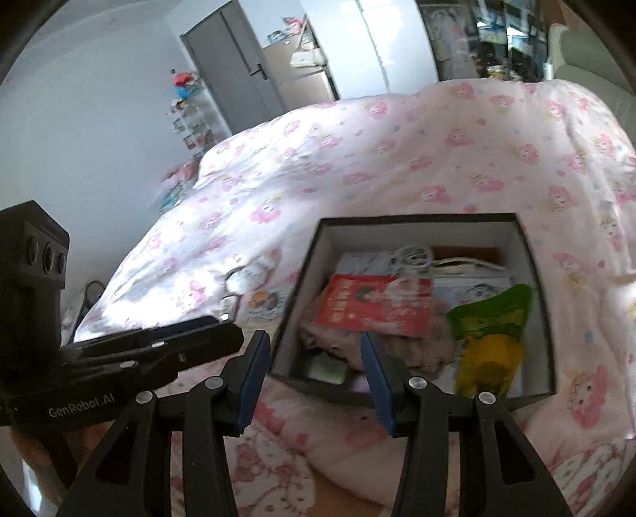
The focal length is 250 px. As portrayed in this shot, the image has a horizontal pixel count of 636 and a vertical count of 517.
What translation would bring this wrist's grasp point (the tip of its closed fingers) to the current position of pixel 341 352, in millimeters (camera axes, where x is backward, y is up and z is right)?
(-130, -54, 28)

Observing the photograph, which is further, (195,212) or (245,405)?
(195,212)

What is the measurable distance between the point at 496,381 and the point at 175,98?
295.8 centimetres

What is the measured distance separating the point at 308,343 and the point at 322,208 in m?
0.32

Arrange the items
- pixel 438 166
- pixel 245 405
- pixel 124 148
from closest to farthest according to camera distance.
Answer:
pixel 245 405
pixel 438 166
pixel 124 148

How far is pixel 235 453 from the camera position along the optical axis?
190 millimetres

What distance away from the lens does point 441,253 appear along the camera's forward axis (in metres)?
0.33

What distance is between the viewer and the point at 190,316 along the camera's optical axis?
467 mm

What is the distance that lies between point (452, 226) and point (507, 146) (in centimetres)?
45.5

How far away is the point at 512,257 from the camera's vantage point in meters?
0.26

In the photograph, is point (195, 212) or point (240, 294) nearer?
point (240, 294)

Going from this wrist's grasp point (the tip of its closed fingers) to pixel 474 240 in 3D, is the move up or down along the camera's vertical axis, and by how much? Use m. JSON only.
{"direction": "up", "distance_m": 0.080}

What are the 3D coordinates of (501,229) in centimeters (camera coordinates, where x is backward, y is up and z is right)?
(-26.6, 5.7, 25.9)

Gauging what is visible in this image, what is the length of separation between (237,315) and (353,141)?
2.063 feet

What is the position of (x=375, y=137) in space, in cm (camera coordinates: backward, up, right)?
(-68.1, 42.2, 19.0)

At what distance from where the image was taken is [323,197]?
1.744ft

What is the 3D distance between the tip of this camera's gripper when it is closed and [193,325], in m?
0.08

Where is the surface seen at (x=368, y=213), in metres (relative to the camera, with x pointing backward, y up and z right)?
(-0.464, 0.111, 0.105)

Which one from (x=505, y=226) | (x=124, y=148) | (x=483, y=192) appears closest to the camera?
(x=505, y=226)

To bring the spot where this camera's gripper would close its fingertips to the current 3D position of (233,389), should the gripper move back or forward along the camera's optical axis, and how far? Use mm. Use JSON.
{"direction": "back", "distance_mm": 55}

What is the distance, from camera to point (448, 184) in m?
0.46

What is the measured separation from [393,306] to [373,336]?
7.23 inches

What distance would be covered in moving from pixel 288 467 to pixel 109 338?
0.701 feet

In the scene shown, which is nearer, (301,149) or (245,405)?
(245,405)

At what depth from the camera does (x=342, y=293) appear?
316 mm

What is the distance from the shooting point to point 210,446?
48 mm

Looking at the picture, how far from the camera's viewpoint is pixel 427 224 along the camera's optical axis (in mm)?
305
